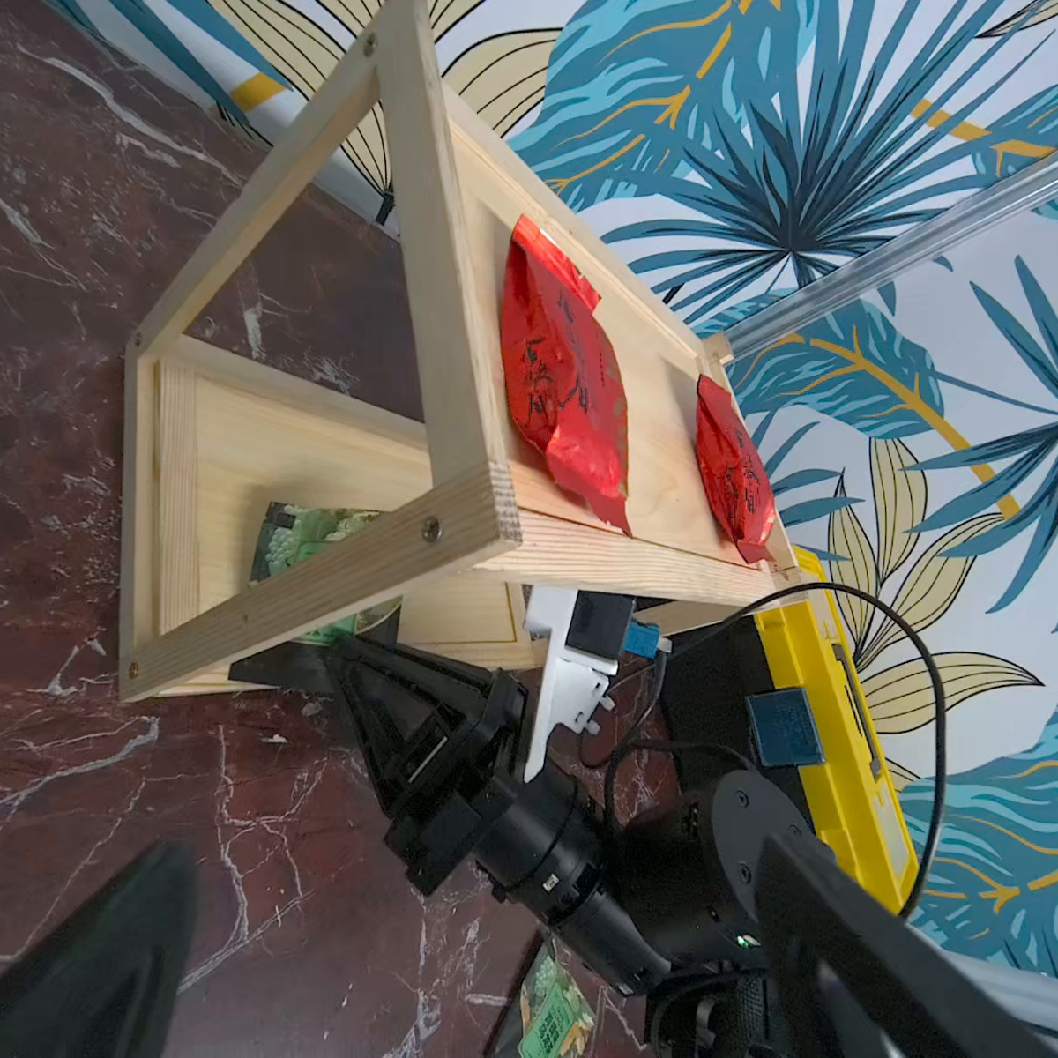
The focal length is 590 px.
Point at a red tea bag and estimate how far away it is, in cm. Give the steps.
Location: (568, 406)
Endpoints: (528, 217), (588, 504)
Size in the image = sqrt((588 - 528)^2 + (504 - 217)^2) = 293 px
Physical size: about 10.0 cm
Distance from the camera = focal length * physical size / size in the image = 590 * 10.0 / 293 = 20.1 cm
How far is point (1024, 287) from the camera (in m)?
0.686
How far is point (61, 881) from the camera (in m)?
0.240
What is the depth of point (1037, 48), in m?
0.548
